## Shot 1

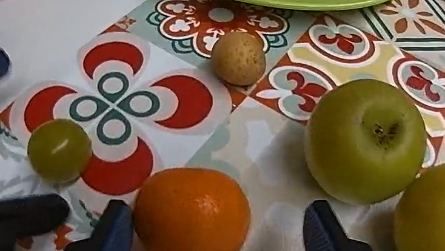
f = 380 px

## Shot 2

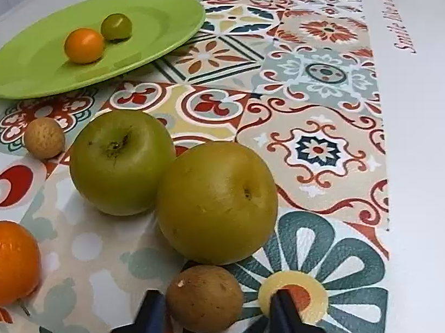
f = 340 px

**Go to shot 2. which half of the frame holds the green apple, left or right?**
Left

